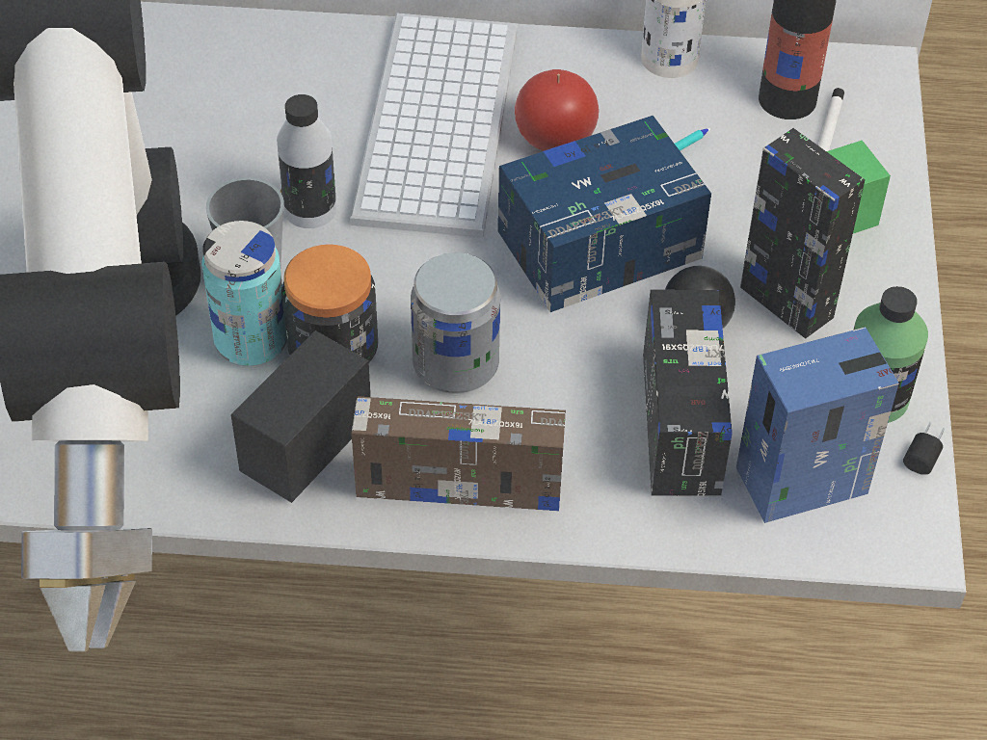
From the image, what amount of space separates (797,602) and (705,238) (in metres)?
0.954

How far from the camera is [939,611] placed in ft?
8.725

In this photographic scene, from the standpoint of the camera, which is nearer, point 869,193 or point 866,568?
point 866,568

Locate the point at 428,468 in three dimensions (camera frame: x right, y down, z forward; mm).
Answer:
(-55, 84, 1650)

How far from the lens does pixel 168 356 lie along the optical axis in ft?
4.393

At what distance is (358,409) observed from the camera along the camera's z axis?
1.634 m

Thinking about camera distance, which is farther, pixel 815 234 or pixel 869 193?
pixel 869 193

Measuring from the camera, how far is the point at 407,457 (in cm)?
163.9

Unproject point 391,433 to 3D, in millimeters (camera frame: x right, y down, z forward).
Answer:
(-84, 52, 1619)

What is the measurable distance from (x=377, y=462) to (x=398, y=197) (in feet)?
1.144

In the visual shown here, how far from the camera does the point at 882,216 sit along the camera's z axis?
75.18 inches

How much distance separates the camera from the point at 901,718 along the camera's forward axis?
255.5cm

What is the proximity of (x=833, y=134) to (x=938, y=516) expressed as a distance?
46.6 centimetres

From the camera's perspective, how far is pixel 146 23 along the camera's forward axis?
6.807 feet

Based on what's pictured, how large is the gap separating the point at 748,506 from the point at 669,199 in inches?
11.79

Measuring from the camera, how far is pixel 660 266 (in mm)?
1850

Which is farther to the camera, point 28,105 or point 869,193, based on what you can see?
point 869,193
